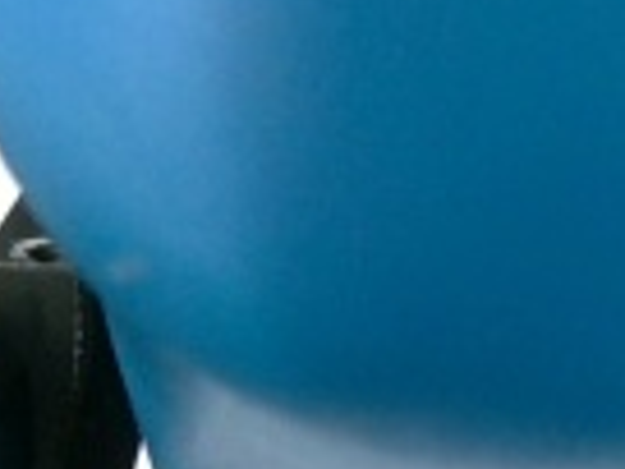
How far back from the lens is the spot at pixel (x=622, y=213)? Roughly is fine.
From where the picture was taken, the spot at pixel (x=622, y=213) is about 45 mm away.
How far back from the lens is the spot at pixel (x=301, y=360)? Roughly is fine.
From where the picture was taken, the spot at pixel (x=301, y=360) is about 50 mm away.
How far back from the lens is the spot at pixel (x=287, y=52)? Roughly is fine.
From where the picture was taken, the spot at pixel (x=287, y=52) is about 43 mm away.
